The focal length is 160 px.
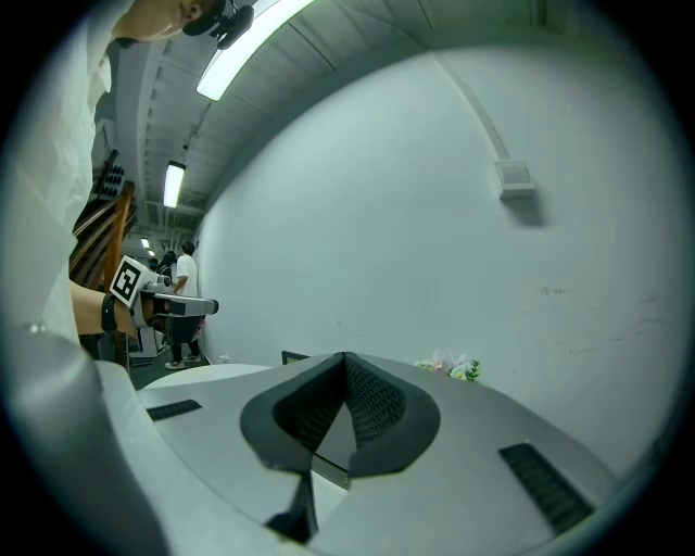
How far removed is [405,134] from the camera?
0.430m

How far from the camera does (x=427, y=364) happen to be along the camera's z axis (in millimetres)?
327

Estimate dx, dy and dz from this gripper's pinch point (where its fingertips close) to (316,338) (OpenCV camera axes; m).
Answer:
(-0.112, 0.182, 0.478)

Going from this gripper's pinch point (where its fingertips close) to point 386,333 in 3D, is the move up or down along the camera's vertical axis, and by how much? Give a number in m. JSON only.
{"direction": "down", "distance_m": 0.112}

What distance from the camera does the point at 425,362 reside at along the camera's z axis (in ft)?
1.125

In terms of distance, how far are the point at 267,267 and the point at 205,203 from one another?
2.843 meters

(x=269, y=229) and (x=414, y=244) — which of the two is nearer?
(x=414, y=244)

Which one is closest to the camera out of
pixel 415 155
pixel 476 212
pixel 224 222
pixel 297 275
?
pixel 476 212

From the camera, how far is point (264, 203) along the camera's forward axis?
0.889m

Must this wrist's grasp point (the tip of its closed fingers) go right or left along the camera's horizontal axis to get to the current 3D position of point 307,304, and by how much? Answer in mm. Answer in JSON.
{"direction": "left", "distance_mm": 149}

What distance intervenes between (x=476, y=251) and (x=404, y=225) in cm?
19.7

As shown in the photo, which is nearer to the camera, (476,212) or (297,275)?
(476,212)

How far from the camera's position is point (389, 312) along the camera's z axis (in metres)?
0.441

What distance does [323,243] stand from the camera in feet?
1.944

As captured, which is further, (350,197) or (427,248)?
(350,197)

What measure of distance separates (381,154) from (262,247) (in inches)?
29.36

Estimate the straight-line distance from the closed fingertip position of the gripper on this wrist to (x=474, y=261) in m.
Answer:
0.387

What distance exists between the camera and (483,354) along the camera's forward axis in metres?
0.299

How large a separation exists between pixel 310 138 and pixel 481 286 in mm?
984

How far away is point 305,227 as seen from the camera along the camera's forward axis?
654 mm

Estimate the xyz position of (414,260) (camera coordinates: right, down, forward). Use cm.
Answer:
(17.4, -4.0, 41.3)

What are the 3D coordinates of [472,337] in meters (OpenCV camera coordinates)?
(0.294, 0.146, 0.319)

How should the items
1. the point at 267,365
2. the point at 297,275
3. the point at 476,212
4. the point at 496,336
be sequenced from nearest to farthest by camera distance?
1. the point at 496,336
2. the point at 476,212
3. the point at 297,275
4. the point at 267,365

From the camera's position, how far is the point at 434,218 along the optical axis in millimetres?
386

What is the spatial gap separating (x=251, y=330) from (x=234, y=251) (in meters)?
0.648

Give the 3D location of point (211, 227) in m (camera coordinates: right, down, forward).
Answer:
(-1.773, -0.619, 1.716)

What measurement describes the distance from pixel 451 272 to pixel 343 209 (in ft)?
1.300
